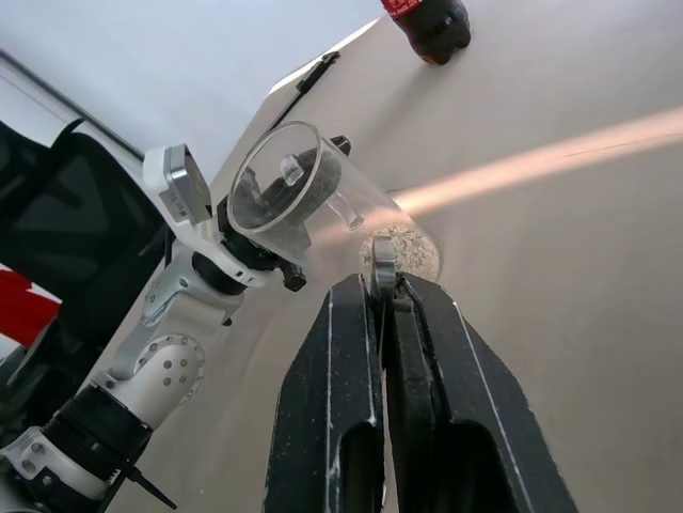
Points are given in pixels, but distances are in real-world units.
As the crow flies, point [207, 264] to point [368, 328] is 240 millimetres.
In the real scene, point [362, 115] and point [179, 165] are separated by 262 millimetres, point to point.
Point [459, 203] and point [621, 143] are 94 millimetres apart.
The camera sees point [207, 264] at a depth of 292 millimetres.
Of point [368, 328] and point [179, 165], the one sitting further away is point [179, 165].
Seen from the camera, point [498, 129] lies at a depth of 286 millimetres.
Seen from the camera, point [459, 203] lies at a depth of 275 millimetres.
